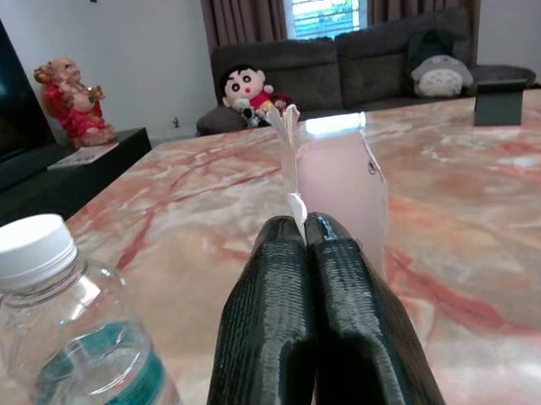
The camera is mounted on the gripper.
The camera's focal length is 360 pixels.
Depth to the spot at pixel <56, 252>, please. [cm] The camera is 13.0 cm from the spot at pixel <56, 252>.
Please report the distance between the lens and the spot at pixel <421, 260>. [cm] Approximately 28.8 cm.
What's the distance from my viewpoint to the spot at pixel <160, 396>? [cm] 16.7 cm from the camera.
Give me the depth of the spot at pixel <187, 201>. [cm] The spot at pixel <187, 201> sits about 48.5 cm away.
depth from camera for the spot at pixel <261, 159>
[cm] The depth is 59.8 cm.
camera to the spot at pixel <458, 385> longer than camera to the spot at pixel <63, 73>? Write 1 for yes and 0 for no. 0
